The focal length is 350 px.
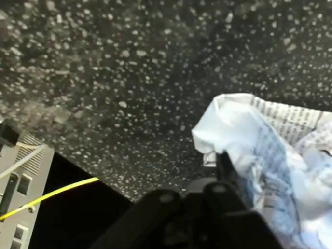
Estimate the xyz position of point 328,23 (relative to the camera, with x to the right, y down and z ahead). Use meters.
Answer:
(0.063, -0.039, 0.131)

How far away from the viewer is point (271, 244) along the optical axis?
82 mm

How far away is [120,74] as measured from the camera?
6.17 inches

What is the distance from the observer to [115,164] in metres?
0.21

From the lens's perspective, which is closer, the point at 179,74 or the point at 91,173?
the point at 179,74

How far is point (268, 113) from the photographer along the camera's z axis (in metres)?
0.16

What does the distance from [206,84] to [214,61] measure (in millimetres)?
14

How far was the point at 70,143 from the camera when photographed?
198 millimetres

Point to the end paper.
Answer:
(285, 167)

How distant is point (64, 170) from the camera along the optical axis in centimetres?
71.6

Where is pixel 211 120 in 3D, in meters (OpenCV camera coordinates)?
(0.021, -0.002, 0.163)

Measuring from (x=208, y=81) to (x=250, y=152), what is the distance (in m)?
0.04

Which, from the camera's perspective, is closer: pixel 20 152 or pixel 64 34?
pixel 64 34

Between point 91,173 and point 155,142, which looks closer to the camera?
point 155,142

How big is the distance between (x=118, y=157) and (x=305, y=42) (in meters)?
0.12

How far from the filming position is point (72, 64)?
15.3 centimetres

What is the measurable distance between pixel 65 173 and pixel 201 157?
560 mm

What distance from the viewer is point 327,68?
148 millimetres
